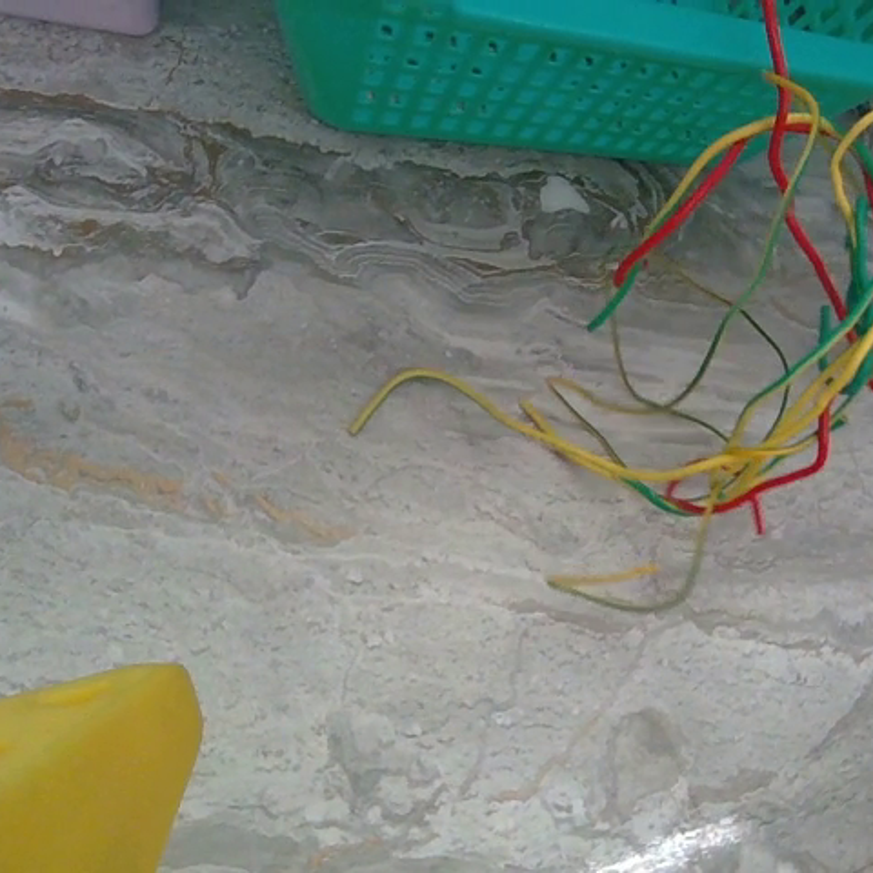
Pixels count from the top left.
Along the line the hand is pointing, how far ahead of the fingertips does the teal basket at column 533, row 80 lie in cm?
Approximately 19.2 centimeters
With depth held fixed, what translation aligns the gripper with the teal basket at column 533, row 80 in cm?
0.6 centimeters to the left, then 7.7 centimeters up
